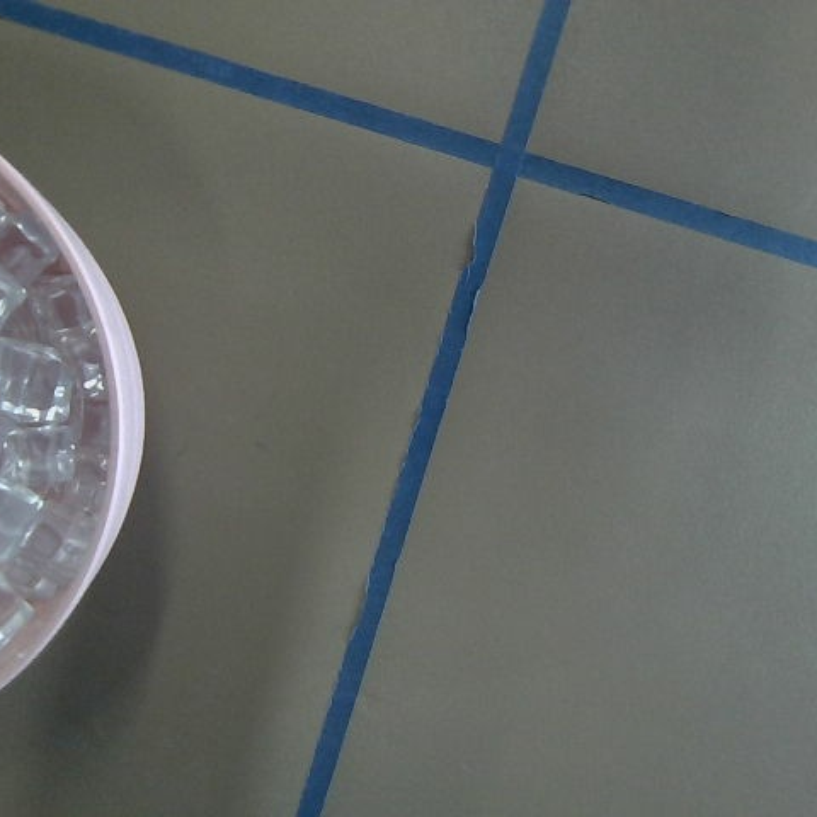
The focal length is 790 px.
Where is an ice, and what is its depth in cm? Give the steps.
Pixel: (33, 378)
Edge pixels: (25, 421), (38, 344)
Span in the image = sqrt((38 - 25)^2 + (421 - 344)^2) = 78 px
Physical span: about 2.6 cm
Depth = focal length * physical span / span in the image = 790 * 2.6 / 78 = 26.3 cm
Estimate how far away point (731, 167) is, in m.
0.314
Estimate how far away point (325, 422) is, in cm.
31.9
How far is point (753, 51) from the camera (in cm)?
31.2
